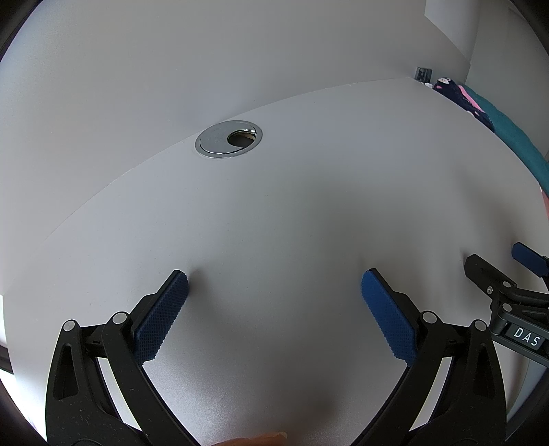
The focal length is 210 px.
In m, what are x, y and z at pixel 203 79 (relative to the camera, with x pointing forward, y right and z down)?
(0.152, -0.065, -0.126)

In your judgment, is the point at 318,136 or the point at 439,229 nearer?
the point at 439,229

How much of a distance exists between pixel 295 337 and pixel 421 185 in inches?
6.26

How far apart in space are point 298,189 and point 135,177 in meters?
0.14

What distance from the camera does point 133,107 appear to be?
12.5cm

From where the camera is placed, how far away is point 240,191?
0.14 metres

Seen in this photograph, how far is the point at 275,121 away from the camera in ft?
0.65

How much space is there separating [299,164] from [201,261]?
3.98 inches

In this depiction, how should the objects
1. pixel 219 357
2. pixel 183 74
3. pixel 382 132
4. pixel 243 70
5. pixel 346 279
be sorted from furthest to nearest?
pixel 382 132, pixel 243 70, pixel 183 74, pixel 346 279, pixel 219 357

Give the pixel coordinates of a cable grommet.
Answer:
[229,138]

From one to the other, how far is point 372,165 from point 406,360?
0.15 meters

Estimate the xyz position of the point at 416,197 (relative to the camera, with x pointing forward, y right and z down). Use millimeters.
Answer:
(143, 113, -18)

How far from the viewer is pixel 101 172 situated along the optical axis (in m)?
0.14

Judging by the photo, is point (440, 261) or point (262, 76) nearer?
point (440, 261)

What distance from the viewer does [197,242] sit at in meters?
0.12

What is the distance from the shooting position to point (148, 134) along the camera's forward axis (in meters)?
0.15

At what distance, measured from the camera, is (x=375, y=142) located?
7.24 inches

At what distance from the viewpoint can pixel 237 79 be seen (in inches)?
6.80
